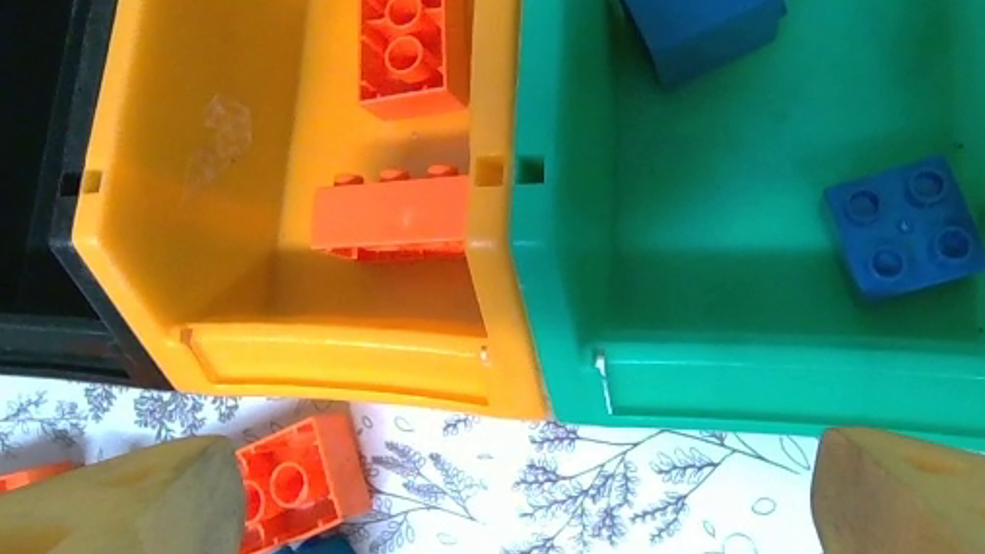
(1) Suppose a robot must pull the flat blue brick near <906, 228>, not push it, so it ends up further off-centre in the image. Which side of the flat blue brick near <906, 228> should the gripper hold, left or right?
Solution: Right
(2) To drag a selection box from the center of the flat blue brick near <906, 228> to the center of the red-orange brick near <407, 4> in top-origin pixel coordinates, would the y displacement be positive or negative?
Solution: Negative
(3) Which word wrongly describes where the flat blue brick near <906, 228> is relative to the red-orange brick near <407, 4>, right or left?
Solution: Left
